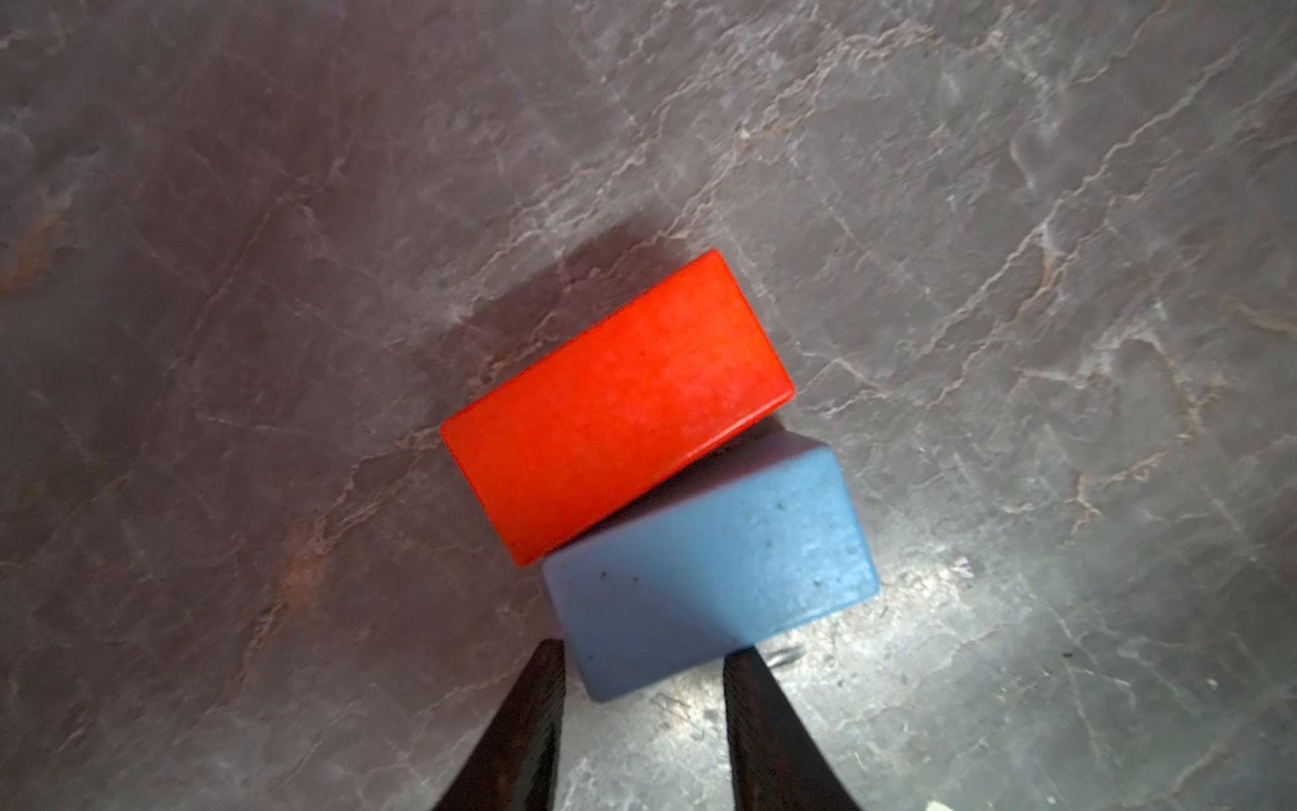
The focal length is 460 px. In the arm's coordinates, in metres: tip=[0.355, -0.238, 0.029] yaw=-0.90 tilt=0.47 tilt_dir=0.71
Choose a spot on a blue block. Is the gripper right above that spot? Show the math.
Blue block: at (707, 562)
Where the gripper would land: (645, 659)
Offset right in the image ≈ 0.012 m
Offset up in the image ≈ 0.023 m
Image right, in the arm's axes = (cos(yaw), sin(yaw)) = (cos(-0.90), sin(-0.90)) = (0.622, -0.783)
Image up, in the arm's axes = (-sin(yaw), cos(yaw)) = (0.783, 0.622)
Move = offset right · image right + offset up · image up = 0.012 · (0.622, -0.783) + 0.023 · (0.783, 0.622) = (0.025, 0.005) m
Target = tip + move = (0.355, -0.238) + (0.025, 0.005) = (0.380, -0.233) m
Distance to move = √(0.025² + 0.005²) = 0.025 m
Lined up (within 0.02 m)? 0.025 ≥ 0.02, so no
